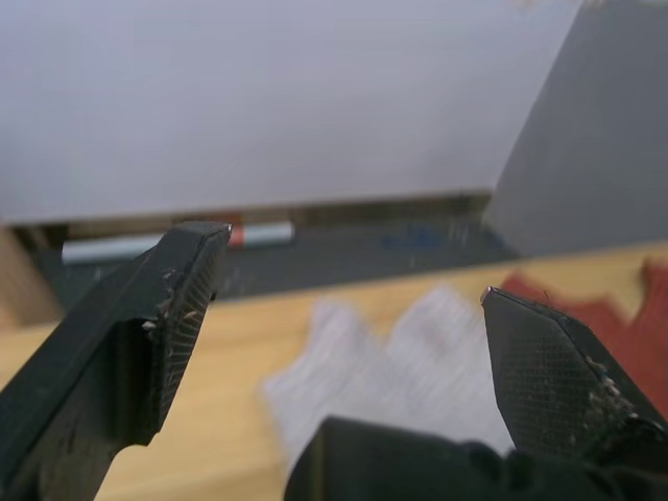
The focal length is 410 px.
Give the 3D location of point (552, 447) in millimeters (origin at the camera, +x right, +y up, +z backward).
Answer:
(39, -35, -72)

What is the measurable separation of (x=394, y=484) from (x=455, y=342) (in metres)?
0.203

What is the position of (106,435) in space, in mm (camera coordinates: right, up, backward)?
(-35, -29, -62)

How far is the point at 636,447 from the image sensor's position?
0.061m

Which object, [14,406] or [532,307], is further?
[532,307]

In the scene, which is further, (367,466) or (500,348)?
(500,348)

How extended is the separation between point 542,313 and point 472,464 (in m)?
0.044

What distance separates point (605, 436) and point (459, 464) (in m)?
0.030

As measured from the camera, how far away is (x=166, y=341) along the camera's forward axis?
2.47 inches

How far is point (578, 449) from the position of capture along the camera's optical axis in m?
0.067

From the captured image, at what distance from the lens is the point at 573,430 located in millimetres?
68

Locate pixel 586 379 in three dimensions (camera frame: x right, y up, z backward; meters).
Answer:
(0.043, -0.022, -0.068)

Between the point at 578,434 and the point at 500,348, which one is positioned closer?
the point at 578,434

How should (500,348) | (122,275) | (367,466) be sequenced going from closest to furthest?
(367,466) → (122,275) → (500,348)

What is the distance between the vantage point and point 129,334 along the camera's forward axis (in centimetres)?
6.0

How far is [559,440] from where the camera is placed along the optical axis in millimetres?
71

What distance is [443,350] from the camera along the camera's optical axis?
0.235 m

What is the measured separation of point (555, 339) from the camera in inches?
3.04

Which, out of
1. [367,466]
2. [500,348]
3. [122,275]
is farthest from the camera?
[500,348]

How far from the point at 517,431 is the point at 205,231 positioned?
2.99 inches

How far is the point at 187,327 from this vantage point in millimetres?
72

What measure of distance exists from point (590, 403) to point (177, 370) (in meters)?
0.070
